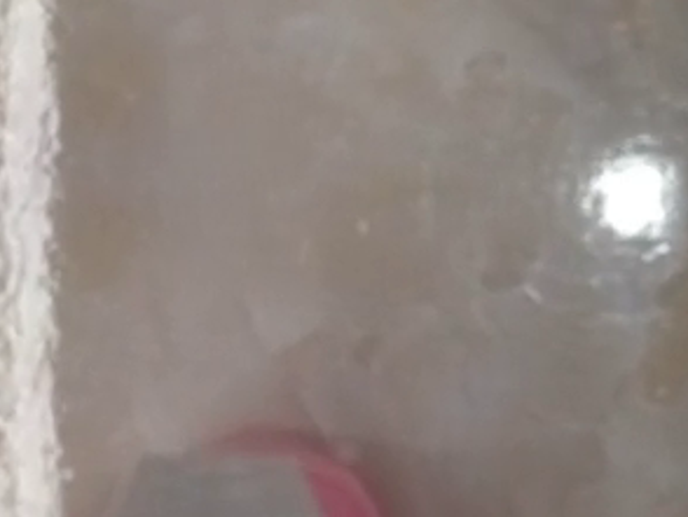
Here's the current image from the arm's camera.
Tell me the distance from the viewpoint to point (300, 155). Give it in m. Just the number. 0.180
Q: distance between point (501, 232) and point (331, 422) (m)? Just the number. 0.038
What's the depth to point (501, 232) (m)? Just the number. 0.179
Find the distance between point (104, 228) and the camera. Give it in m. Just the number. 0.179
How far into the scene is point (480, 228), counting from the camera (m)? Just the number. 0.179
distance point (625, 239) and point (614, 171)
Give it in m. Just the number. 0.010
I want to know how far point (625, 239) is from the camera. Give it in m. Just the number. 0.179
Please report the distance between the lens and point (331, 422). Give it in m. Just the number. 0.177
